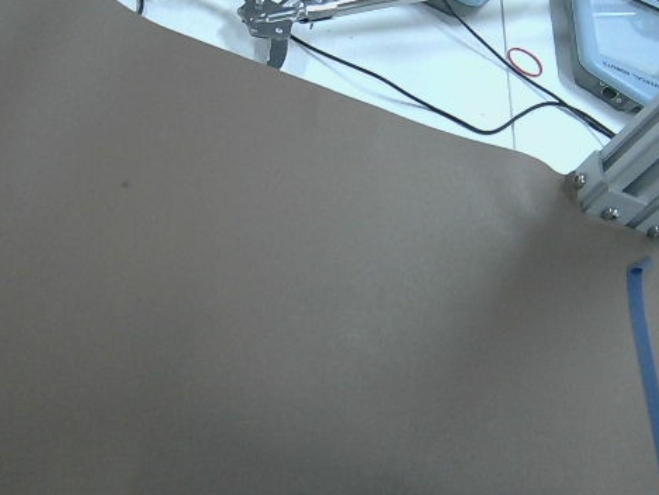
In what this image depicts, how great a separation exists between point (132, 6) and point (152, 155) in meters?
0.278

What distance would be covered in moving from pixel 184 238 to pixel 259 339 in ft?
0.188

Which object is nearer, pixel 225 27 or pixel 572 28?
pixel 225 27

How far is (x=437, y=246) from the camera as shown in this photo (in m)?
0.345

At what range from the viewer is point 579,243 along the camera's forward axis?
0.385m

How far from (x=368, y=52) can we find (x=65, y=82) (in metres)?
0.350

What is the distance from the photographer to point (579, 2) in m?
0.753

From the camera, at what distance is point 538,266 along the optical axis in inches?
14.32

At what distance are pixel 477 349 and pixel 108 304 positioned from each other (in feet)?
0.558

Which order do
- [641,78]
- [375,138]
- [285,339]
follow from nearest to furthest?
1. [285,339]
2. [375,138]
3. [641,78]

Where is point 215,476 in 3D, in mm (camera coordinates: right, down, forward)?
(-41, 83, 239)

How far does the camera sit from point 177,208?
0.977ft

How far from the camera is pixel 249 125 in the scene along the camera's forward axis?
0.344 m

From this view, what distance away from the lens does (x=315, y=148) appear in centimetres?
35.3

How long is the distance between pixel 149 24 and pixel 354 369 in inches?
8.75

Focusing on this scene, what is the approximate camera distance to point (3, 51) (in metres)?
0.310

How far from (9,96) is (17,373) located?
0.139m

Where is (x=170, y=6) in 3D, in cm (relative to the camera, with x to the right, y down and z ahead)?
(-13.5, -20.5, 54.1)

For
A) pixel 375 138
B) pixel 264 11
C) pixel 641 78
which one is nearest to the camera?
pixel 375 138

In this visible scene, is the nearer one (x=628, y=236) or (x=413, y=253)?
(x=413, y=253)

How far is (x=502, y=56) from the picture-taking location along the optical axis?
682mm

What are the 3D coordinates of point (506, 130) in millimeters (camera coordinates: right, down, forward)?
(163, -109, 613)

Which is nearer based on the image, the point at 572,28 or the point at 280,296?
the point at 280,296
